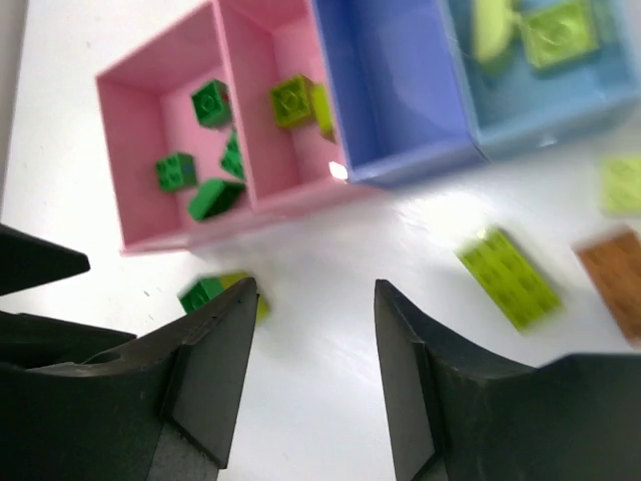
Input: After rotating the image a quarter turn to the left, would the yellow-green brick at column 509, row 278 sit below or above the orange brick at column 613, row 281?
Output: below
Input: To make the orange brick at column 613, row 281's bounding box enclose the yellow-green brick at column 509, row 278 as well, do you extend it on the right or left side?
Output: left
